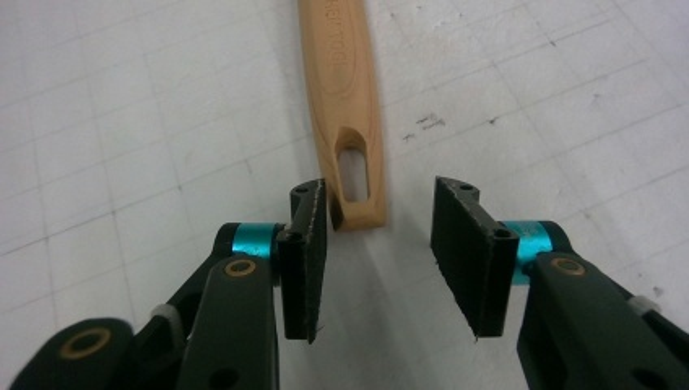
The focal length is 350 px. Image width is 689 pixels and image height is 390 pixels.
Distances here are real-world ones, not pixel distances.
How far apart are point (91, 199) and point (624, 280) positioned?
0.17 metres

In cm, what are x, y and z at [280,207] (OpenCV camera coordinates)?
(-2.1, 0.4, 11.6)

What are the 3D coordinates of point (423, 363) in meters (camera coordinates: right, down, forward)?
(0.023, 0.048, 0.100)

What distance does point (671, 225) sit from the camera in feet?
0.35

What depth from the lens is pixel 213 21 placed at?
0.14 metres

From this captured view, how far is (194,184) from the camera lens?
0.12m

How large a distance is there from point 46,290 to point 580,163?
0.18 meters

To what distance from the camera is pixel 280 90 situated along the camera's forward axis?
12.9cm

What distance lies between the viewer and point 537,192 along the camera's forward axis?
11.2 centimetres

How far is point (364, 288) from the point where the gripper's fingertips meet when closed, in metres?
0.02

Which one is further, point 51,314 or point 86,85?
point 86,85

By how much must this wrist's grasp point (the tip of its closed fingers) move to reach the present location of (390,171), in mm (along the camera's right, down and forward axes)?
(7, -14, 5)

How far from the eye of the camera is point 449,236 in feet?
0.28

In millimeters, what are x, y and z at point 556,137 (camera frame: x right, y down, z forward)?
(71, -19, 117)

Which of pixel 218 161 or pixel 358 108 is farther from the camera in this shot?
pixel 218 161

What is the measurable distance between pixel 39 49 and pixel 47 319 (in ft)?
0.35

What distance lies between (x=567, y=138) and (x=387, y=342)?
0.290 ft

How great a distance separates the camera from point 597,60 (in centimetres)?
12.5

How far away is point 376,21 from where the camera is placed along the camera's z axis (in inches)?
5.34

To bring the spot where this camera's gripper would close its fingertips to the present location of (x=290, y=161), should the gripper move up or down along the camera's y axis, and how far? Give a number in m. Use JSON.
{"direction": "up", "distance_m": 0.018}

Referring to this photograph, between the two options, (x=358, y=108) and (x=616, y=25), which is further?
(x=616, y=25)

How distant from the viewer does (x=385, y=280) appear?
107 millimetres

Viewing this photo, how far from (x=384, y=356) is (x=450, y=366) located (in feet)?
0.06

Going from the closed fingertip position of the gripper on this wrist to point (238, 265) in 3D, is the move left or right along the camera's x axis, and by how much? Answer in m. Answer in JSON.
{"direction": "left", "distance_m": 0.027}

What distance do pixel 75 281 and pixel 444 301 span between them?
0.384 ft
